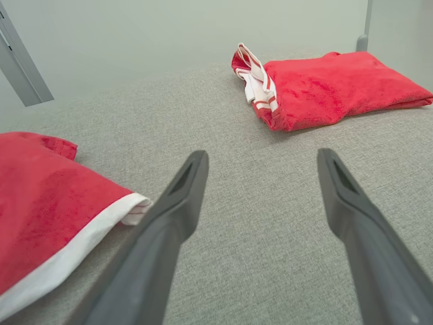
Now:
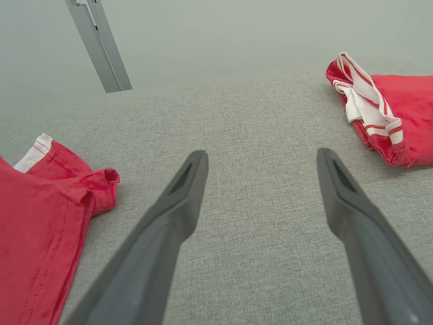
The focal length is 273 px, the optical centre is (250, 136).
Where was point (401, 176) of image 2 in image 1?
[287, 140]
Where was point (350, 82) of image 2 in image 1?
[249, 69]
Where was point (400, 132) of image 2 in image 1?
[274, 101]
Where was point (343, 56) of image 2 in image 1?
[241, 46]
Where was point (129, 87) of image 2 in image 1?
[51, 98]
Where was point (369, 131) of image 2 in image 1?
[258, 106]
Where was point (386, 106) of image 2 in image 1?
[270, 82]
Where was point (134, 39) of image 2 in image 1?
[51, 51]
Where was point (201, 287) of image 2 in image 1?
[107, 256]
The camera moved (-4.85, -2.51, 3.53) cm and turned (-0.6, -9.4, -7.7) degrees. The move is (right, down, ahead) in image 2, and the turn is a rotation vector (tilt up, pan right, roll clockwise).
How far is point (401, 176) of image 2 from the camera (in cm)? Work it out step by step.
In image 1: (287, 140)
Lens distortion: small
Without the rotation = (287, 140) rotated by (0.6, 9.4, 7.7) degrees = (333, 145)
Parallax in x = 333 - 401 = -68 px
Pixels from centre = 333 - 250 = 83 px
Depth = (focal length × move right - pixels from centre × move ahead) / parallax = (273 × (-4.85) - 83 × 3.53) / (-68) = (-1324.05 - 292.99) / (-68) = -1617.04 / (-68) = 23.8 cm
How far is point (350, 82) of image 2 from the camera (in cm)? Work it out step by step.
In image 1: (249, 69)
Lens distortion: small
Without the rotation = (249, 69) rotated by (0.6, 9.4, 7.7) degrees = (304, 68)
Parallax in x = 304 - 350 = -46 px
Pixels from centre = 304 - 250 = 54 px
Depth = (focal length × move right - pixels from centre × move ahead) / parallax = (273 × (-4.85) - 54 × 3.53) / (-46) = (-1324.05 - 190.62) / (-46) = -1514.67 / (-46) = 32.9 cm
